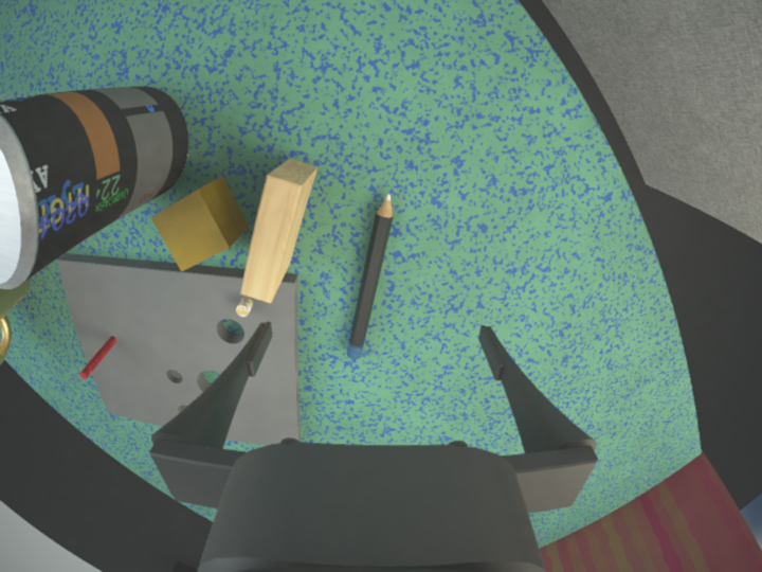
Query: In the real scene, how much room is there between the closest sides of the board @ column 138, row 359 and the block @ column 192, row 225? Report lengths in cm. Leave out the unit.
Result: 1
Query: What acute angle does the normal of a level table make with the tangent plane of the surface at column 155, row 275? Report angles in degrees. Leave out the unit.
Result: 89
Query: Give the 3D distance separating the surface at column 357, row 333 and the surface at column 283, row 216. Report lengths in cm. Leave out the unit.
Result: 10
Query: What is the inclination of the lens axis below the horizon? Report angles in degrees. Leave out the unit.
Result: 63
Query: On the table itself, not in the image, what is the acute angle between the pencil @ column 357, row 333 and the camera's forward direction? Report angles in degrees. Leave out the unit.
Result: 13
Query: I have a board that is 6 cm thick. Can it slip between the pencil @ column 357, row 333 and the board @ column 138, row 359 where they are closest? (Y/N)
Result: N
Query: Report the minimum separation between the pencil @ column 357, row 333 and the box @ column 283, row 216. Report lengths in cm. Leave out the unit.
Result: 4
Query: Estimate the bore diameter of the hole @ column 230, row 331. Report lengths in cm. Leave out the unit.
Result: 2
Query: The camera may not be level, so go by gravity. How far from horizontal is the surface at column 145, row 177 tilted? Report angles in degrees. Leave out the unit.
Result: 90
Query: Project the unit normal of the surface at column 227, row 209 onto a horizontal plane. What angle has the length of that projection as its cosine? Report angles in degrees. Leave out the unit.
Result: 0
